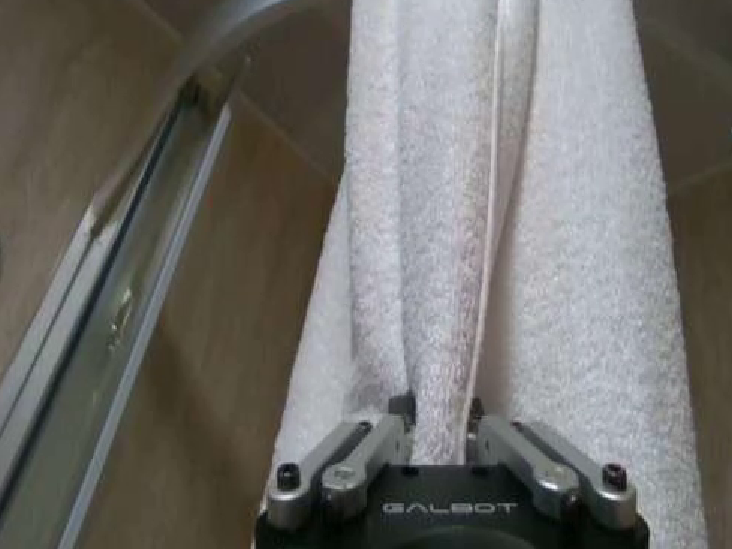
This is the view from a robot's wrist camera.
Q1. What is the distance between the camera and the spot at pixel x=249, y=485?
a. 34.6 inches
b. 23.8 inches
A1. a

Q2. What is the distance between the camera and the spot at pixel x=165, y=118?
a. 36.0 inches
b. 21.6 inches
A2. b

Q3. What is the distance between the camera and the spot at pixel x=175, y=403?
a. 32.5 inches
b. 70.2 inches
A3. a

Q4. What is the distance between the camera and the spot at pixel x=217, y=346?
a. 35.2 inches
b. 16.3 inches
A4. a

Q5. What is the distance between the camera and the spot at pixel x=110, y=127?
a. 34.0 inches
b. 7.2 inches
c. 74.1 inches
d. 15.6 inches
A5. a

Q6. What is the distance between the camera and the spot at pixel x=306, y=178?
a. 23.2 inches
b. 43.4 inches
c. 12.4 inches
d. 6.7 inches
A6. b

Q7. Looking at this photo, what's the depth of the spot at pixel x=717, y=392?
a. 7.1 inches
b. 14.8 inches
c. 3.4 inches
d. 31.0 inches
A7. d

